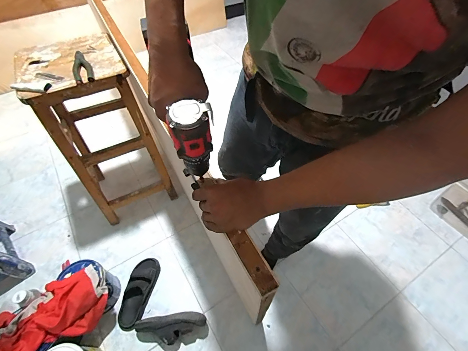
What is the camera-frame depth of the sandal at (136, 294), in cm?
109.6
